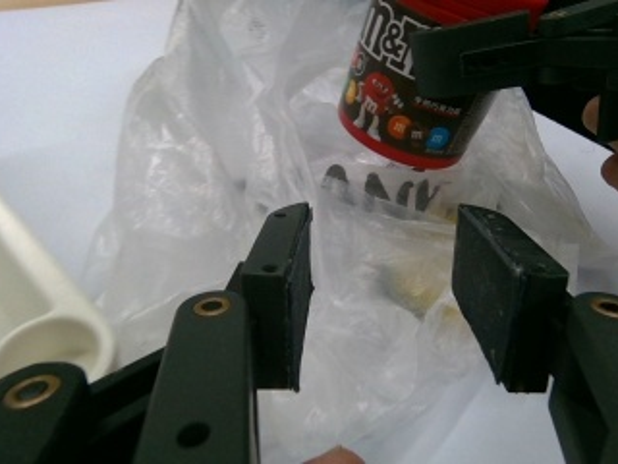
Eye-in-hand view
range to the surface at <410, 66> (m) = 0.154
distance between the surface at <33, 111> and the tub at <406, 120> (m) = 0.212
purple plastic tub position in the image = not in view
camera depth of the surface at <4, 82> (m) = 0.263
